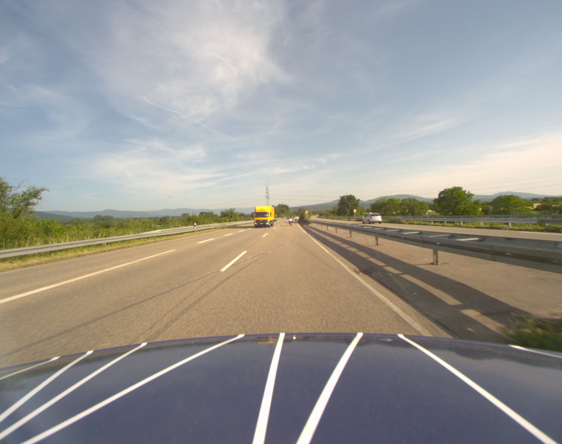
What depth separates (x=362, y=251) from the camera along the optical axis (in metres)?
9.80

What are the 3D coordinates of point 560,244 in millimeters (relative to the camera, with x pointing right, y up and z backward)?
(11080, -885, -9059)

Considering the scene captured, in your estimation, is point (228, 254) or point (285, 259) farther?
point (228, 254)

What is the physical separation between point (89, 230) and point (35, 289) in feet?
63.4

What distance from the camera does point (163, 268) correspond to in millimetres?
7949

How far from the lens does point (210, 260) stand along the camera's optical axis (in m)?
9.31

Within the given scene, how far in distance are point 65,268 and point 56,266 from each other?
1269mm

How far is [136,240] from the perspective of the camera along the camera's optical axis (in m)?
16.6

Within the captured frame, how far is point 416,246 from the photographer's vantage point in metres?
6.09

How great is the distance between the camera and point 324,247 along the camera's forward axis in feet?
40.0

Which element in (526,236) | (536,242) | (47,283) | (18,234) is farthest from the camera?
(18,234)

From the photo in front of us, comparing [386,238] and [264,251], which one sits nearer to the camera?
[386,238]

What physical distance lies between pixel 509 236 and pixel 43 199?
56.4m

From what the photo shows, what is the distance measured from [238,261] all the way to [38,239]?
1410 cm

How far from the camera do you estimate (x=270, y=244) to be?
45.1 ft

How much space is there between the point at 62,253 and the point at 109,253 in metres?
2.01

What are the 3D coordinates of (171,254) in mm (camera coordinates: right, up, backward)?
(-5222, -1537, -11009)

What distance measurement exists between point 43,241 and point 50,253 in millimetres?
5059

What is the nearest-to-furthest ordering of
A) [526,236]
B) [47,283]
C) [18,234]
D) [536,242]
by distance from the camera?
[47,283] < [536,242] < [526,236] < [18,234]

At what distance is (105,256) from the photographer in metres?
12.0

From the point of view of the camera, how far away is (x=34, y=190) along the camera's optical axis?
116ft

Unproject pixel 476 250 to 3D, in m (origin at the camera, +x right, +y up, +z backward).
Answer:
(4.22, -0.62, -4.95)

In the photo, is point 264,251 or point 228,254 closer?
point 228,254
